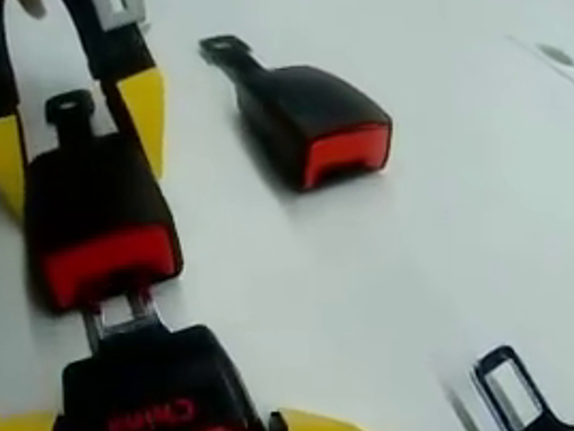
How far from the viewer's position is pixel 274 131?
20.6 cm

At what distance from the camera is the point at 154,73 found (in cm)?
18.4

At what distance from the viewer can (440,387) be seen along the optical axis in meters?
0.147

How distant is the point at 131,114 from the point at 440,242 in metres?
0.145

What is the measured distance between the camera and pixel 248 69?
257 mm

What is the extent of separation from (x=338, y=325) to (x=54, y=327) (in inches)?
4.10

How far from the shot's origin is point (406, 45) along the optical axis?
33.3 centimetres

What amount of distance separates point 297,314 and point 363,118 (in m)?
0.091

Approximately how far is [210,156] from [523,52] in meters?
0.329

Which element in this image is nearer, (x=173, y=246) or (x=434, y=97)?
(x=173, y=246)

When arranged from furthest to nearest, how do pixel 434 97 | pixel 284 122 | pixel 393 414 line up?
pixel 434 97 > pixel 284 122 > pixel 393 414

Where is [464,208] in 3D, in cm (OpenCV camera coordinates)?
(8.8, -0.4, 21.0)

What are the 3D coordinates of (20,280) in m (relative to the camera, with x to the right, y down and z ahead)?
(-0.106, 0.027, 0.157)

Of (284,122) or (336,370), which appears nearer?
(336,370)

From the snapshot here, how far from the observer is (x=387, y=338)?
0.159m

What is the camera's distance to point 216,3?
1.215 feet

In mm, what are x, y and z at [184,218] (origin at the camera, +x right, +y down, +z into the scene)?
(-43, 1, 189)

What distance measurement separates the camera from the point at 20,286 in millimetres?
155

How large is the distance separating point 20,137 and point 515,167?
10.07 inches

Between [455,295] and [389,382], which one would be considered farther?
[455,295]

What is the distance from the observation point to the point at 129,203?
0.152 metres

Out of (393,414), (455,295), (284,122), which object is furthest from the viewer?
(284,122)

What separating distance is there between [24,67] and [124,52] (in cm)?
16.8
